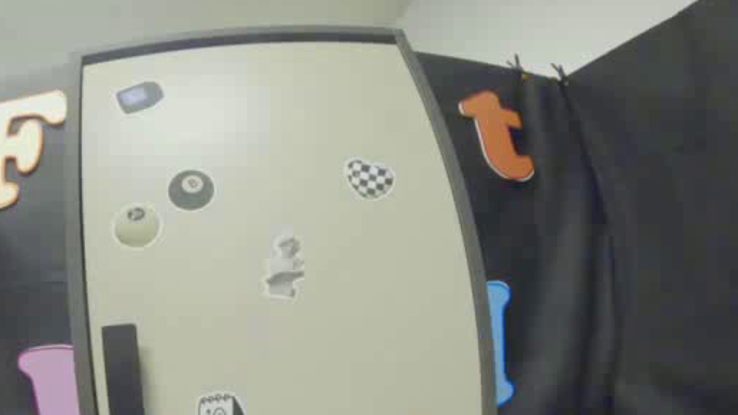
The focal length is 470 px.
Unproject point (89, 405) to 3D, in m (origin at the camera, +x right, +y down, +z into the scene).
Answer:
(-0.228, 0.182, 0.304)

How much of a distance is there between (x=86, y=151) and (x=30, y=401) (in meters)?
0.655

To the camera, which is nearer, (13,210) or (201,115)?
(201,115)

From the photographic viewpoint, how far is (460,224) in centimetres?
44.6

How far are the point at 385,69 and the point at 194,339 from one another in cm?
36.6

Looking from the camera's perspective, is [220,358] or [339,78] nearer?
[220,358]

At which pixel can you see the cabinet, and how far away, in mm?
[283,356], 366 mm

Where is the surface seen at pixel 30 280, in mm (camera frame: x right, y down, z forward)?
(-637, 127, 724)

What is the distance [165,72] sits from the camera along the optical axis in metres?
0.437

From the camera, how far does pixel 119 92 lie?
0.418 meters

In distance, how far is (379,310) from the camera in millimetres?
400

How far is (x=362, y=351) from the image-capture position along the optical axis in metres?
0.385

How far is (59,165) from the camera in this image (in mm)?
812

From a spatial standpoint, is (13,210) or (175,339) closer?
(175,339)

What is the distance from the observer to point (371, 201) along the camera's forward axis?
43.2 centimetres

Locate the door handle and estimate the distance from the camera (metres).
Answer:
[127,401], 0.308 metres

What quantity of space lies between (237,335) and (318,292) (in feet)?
0.263

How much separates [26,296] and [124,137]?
22.95 inches

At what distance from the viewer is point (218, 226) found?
1.282ft
